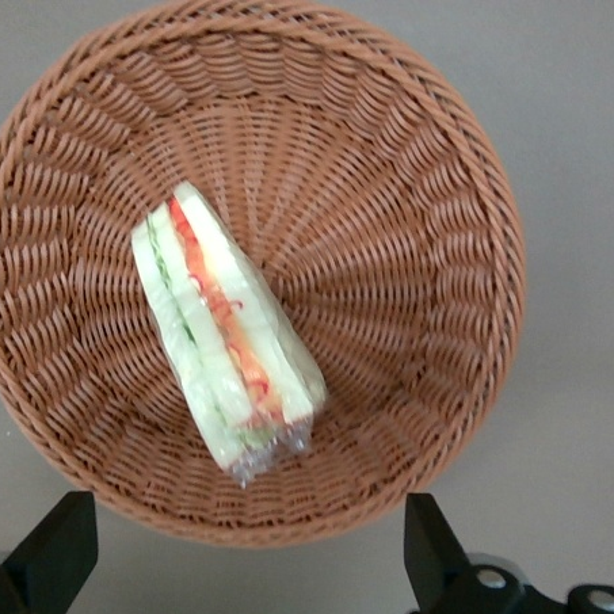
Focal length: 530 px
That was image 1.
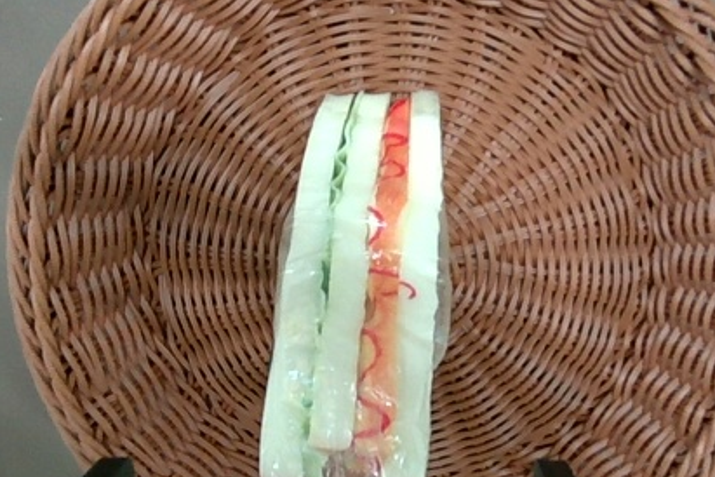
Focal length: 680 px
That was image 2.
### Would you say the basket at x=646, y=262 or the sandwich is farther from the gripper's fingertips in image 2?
basket

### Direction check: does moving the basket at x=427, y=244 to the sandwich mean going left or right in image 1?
left

